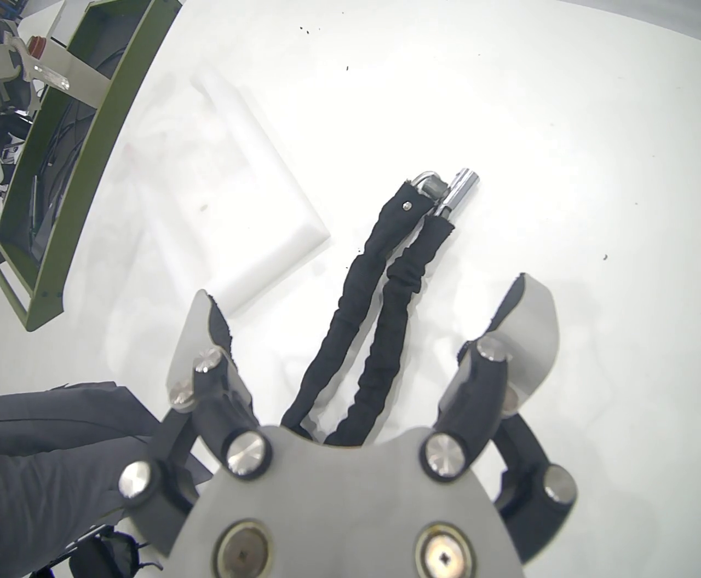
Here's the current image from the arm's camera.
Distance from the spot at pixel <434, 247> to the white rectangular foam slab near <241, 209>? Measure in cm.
20.8 cm or so.

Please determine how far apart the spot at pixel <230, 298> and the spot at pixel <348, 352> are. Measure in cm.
I'd say 12.8 cm.

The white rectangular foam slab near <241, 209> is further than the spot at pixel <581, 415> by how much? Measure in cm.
10.0 cm.

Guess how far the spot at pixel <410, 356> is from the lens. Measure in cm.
Roughly 23.3 cm from the viewpoint.

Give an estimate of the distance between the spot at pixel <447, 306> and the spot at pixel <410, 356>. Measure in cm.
roughly 5.5 cm

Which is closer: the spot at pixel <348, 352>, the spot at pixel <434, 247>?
The spot at pixel <434, 247> is closest.

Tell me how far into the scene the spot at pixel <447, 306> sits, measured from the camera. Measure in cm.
Maybe 22.7 cm.

